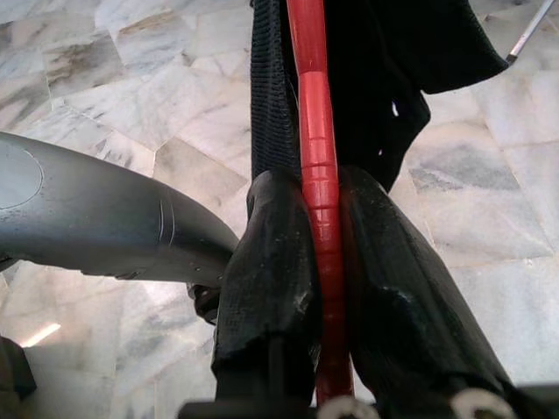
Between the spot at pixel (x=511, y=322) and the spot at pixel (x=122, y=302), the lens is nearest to the spot at pixel (x=511, y=322).
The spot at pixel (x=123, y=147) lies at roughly 114.1 centimeters from the camera.
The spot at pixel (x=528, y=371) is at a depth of 67.2 centimeters.
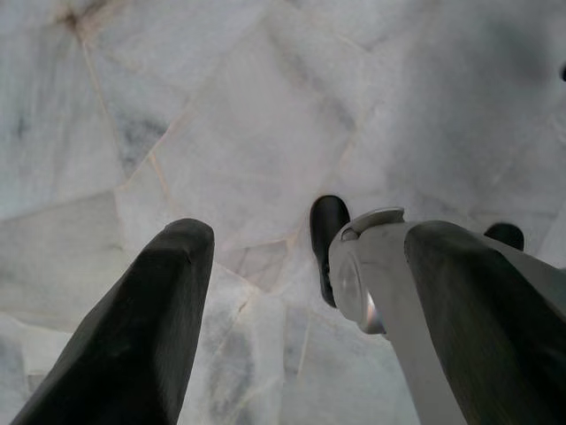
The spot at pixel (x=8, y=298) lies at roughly 64.9 centimeters from the camera.
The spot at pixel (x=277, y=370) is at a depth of 64.4 centimeters.
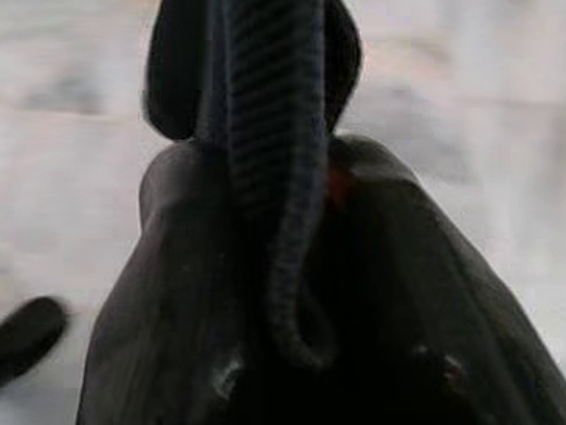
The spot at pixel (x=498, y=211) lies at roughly 90.4 centimeters from the camera.
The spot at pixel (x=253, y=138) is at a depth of 6.7 centimeters.
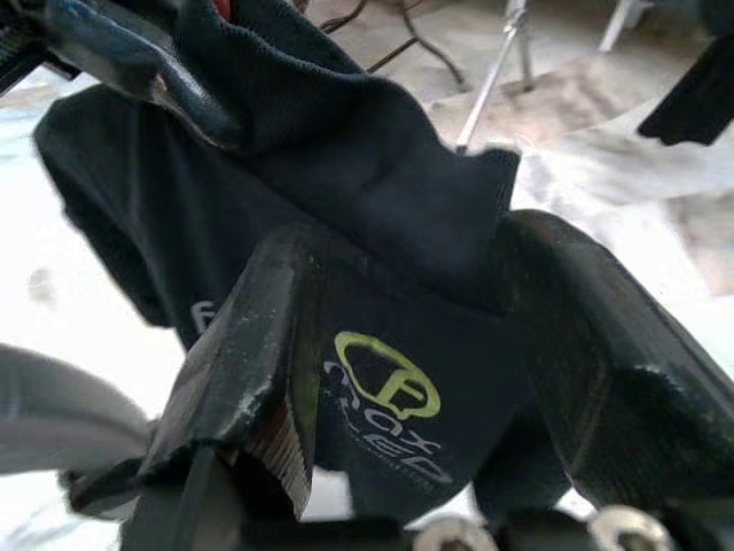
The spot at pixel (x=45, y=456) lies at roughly 34.0 centimeters from the camera.
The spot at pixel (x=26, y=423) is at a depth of 30.9 centimeters.
